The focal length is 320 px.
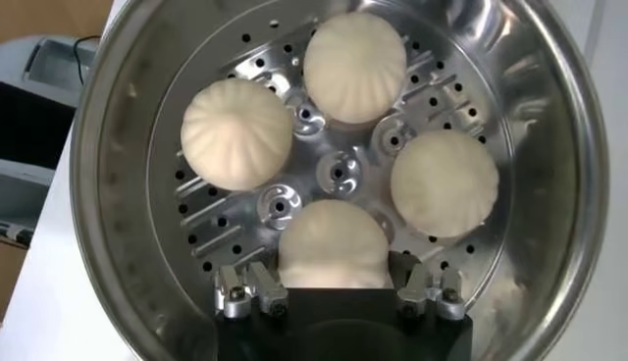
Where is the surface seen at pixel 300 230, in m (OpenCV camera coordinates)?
(-0.012, 0.034, 0.230)

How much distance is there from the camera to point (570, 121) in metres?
0.191

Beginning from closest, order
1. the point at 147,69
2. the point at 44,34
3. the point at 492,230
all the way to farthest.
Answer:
1. the point at 147,69
2. the point at 492,230
3. the point at 44,34

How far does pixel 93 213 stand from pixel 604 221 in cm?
28.9

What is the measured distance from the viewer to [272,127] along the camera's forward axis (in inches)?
8.20

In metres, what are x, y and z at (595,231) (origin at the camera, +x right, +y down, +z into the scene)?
(0.160, 0.028, 0.183)

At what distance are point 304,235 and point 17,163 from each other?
98.1 cm

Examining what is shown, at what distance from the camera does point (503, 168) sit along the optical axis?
0.793 feet

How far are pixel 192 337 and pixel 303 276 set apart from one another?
7.9 cm

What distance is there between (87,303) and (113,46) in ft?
1.072

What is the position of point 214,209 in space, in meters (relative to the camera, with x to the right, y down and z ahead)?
(-0.077, 0.021, 0.240)

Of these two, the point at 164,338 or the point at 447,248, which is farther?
the point at 447,248

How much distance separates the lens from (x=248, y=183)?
214 mm

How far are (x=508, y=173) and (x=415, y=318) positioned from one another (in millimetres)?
154

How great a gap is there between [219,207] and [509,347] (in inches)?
8.13

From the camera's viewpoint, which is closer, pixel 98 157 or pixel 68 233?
pixel 98 157

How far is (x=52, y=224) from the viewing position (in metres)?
0.371

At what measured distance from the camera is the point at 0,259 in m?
0.935

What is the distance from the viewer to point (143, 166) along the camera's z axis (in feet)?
0.744

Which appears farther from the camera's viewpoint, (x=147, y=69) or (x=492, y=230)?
(x=492, y=230)

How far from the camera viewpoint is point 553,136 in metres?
0.202

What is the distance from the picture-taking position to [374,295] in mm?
160

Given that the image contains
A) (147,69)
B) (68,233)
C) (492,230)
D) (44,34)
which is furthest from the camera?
(44,34)
